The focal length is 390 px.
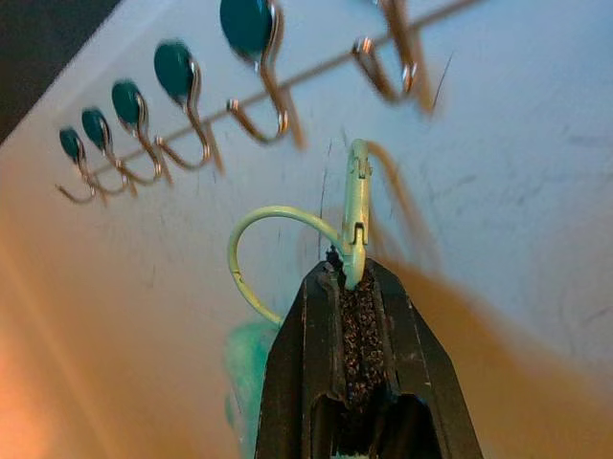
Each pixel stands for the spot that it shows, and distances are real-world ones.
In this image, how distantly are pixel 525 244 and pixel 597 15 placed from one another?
0.148ft

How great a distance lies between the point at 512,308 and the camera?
9.4 cm

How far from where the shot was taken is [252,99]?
0.122m

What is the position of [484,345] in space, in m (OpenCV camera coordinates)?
(0.048, 0.032, 0.103)

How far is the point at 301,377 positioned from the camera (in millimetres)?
69

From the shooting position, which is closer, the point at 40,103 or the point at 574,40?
the point at 574,40

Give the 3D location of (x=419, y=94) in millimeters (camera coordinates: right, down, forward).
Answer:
(26, -30, 89)

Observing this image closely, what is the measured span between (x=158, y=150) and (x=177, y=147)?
0.054ft

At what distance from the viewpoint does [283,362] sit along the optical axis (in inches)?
2.86

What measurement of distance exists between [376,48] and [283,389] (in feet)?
0.251

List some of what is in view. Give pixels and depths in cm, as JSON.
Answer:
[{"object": "pale green clip", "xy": [356, 211], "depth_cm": 9.0}]

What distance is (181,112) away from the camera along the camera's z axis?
0.487 ft

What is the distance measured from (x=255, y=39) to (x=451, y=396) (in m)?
0.098

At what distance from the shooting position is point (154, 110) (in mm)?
160

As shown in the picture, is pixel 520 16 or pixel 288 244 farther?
pixel 288 244

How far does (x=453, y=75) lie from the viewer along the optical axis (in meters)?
0.083

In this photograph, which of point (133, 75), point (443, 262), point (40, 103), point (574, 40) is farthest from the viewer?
point (40, 103)

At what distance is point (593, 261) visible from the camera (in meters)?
0.079
